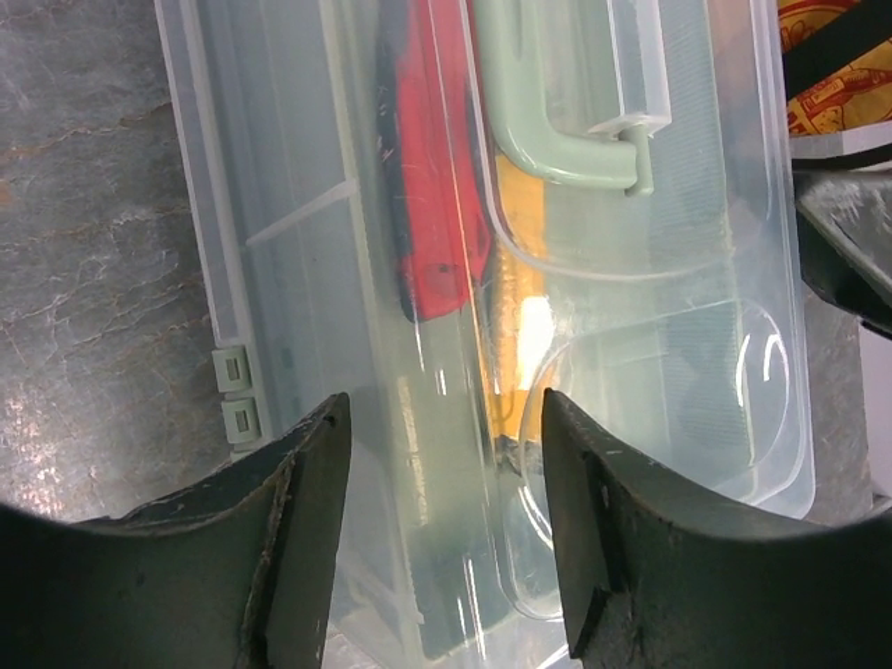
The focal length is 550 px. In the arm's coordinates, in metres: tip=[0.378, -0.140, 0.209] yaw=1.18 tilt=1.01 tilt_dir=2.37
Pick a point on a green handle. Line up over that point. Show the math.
Green handle: at (524, 133)
Where the gripper would land: (279, 381)
Error right in the image ≈ 0.014 m
Error up in the image ≈ 0.073 m
Image right, in the arm's axes = (cos(yaw), sin(yaw)) = (cos(1.18), sin(1.18)) = (0.381, 0.925)
Image up, in the arm's axes = (-sin(yaw), cos(yaw)) = (-0.925, 0.381)
Move = error right × image right + error up × image up = 0.014 × (0.381, 0.925) + 0.073 × (-0.925, 0.381) = (-0.062, 0.041) m
New position = tip + move = (0.378, -0.140) + (-0.062, 0.041) = (0.316, -0.099) m
Distance to move = √((-0.062)² + 0.041²) = 0.074 m
Lined up already (within 0.02 m)? 0.074 ≥ 0.02, so no
